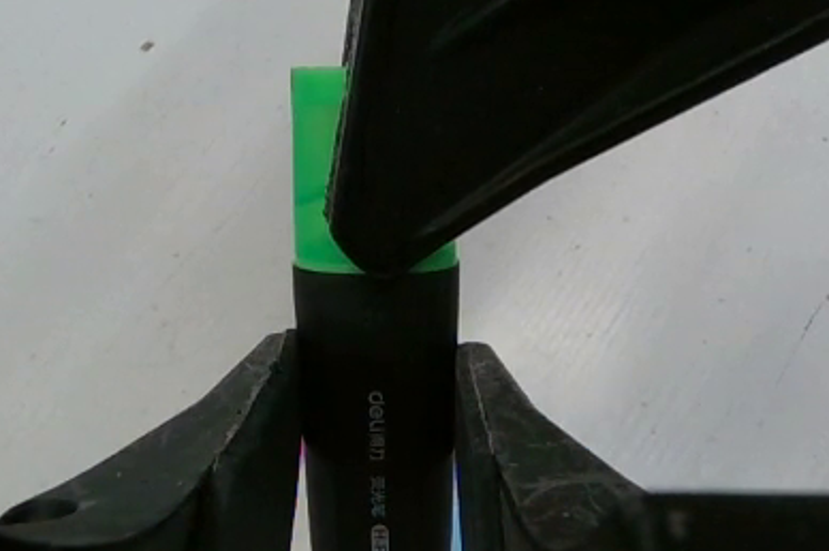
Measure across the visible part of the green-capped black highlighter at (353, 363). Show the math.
Actual span ≈ 2.6 cm
Edges: (299, 365), (453, 362)
Apparent span = √((453 - 299)² + (365 - 362)²) = 154 px
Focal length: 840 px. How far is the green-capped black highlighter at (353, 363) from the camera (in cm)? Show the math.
Depth = focal length · actual span / apparent span = 840 · 2.6 / 154 = 14.2 cm
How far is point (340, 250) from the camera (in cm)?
12.5
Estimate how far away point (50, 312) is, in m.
0.358
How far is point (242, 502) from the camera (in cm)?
10.4
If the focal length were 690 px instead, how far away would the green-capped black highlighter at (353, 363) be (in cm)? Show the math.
Depth = focal length · actual span / apparent span = 690 · 2.6 / 154 = 11.6 cm
